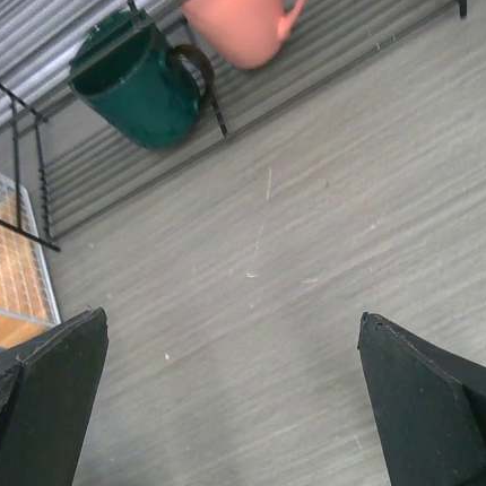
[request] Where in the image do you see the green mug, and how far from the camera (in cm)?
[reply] (140, 87), 34.5 centimetres
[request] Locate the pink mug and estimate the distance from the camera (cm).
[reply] (243, 26), 34.8 centimetres
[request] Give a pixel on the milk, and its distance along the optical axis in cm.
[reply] not in view
